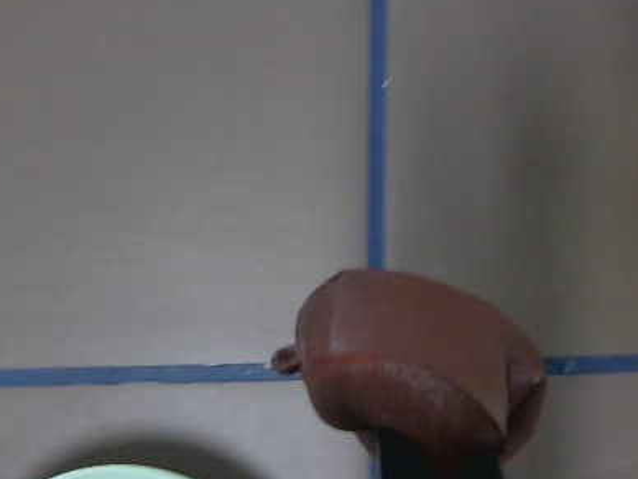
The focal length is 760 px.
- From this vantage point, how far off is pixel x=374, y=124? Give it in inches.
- Approx. 16.7 in
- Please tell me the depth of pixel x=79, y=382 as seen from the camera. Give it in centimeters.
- Approx. 45.0 cm
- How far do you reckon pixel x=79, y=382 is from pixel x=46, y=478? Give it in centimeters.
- Approx. 5.7 cm
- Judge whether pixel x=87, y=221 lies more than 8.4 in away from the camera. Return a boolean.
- True
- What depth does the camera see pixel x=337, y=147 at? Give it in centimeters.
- Approx. 42.7 cm
